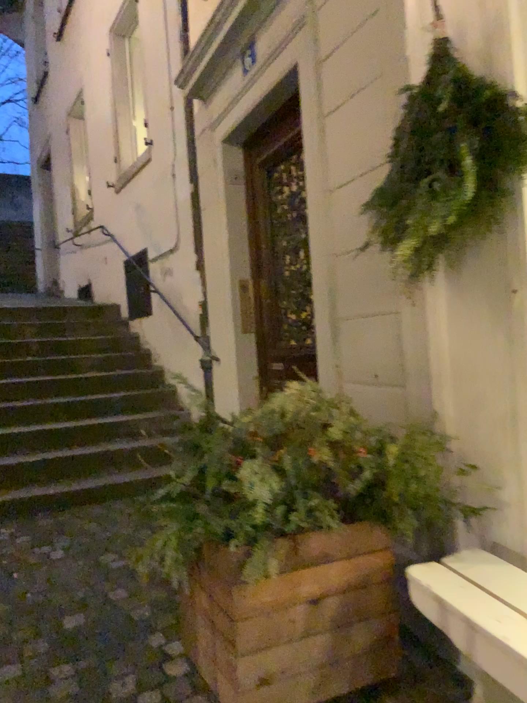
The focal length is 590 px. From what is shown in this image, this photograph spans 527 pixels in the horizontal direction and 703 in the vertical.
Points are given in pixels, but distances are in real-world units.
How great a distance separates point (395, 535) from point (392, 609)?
0.76ft

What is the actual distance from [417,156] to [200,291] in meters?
2.49

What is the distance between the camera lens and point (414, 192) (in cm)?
159

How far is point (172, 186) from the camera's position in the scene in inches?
175

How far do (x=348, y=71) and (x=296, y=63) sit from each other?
1.49 feet

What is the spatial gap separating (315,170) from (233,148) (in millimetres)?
1304

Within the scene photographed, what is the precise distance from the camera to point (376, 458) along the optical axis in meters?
1.71

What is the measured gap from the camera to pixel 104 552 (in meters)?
2.87

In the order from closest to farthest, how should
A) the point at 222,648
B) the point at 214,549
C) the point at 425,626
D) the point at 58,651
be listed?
1. the point at 222,648
2. the point at 214,549
3. the point at 425,626
4. the point at 58,651

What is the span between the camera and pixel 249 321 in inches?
141

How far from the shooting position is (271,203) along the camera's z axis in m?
3.30

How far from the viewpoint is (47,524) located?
10.9ft

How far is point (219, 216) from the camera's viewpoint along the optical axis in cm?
374

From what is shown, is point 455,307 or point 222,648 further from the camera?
point 455,307

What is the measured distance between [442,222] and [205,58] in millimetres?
2349

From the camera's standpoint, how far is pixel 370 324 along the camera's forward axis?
7.27 ft

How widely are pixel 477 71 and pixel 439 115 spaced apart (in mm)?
185

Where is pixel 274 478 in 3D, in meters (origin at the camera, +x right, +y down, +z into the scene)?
(0.03, 0.36, 1.56)

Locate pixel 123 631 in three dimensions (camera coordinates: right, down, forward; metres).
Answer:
(-0.52, 1.07, 2.18)

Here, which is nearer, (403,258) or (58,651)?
(403,258)

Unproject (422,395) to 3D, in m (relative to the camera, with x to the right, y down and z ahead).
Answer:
(0.54, 0.17, 1.96)

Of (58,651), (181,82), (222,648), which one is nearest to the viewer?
(222,648)
